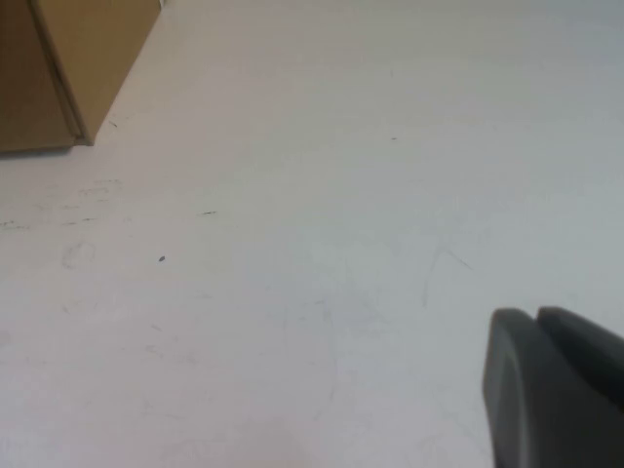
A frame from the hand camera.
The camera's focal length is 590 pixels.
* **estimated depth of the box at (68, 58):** 418mm
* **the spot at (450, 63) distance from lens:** 504mm
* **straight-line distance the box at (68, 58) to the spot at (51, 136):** 59mm
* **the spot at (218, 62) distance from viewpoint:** 556mm
